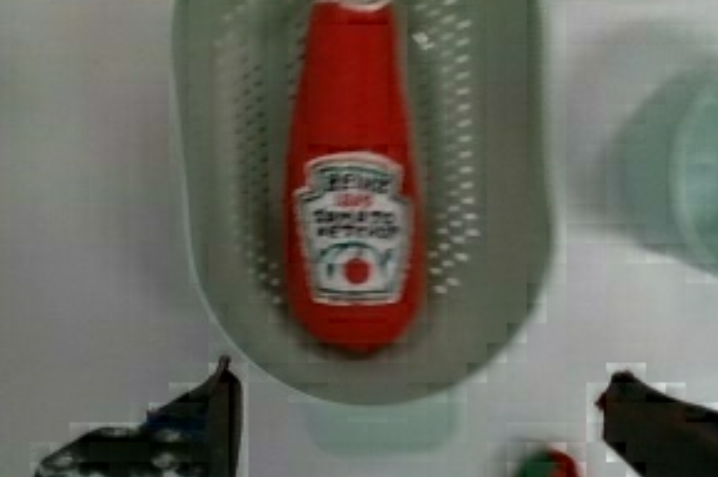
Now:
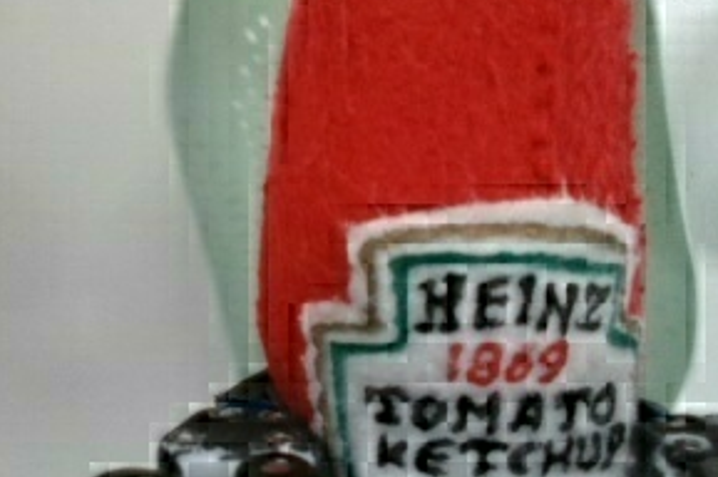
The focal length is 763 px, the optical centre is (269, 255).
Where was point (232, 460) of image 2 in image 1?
moved
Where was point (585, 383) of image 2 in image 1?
moved
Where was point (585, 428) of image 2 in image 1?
moved
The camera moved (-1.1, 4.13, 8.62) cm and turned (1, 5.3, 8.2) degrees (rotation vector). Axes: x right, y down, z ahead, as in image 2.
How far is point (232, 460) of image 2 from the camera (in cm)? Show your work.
Same point in image 1: it moved, so can't triangulate
Estimated depth ≈ 11.1 cm
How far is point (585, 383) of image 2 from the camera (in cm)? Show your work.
Same point in image 1: it moved, so can't triangulate
Estimated depth ≈ 11.1 cm
